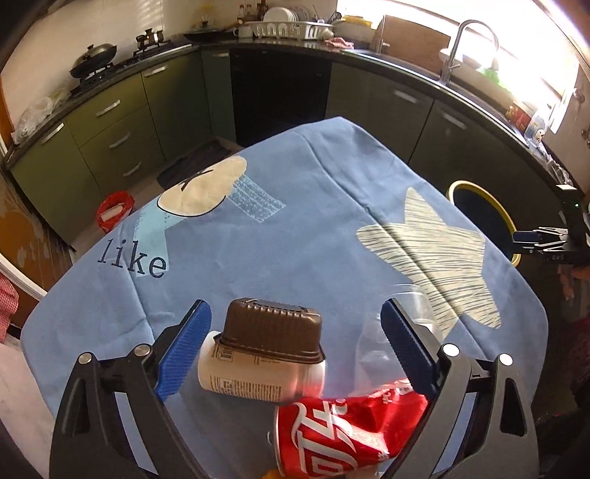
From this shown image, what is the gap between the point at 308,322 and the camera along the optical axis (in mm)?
125

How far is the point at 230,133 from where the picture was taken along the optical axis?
1330mm

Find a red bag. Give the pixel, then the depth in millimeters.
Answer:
(114,210), 882 millimeters

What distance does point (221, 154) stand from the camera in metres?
1.413

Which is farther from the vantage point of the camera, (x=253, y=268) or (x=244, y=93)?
(x=244, y=93)

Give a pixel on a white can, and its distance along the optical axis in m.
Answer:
(254, 375), 0.121 m

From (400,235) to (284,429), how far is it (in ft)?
0.744

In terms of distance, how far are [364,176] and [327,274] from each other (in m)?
0.160

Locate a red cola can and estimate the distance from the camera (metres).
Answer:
(332,434), 0.087 metres

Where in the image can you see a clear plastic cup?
(372, 350)

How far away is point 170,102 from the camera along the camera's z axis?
0.997 m

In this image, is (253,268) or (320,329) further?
(253,268)

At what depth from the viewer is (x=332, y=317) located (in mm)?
189

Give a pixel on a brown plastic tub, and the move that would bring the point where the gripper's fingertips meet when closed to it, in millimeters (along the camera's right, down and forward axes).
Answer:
(271,331), offset (-12, 15, -10)

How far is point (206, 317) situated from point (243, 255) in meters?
0.112

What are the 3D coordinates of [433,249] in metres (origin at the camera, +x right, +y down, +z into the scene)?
(0.170, 0.008, 0.236)

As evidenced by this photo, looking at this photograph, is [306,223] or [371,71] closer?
[306,223]

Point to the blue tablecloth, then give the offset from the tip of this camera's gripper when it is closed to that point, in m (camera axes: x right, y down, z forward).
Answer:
(295, 206), offset (0.003, -0.077, 0.124)

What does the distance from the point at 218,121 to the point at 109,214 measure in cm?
90.7

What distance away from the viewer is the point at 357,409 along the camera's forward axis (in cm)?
9.8

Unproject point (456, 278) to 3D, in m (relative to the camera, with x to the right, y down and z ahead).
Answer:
(0.194, 0.041, 0.216)

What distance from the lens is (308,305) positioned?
19.4 centimetres

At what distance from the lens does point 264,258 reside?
21.7cm
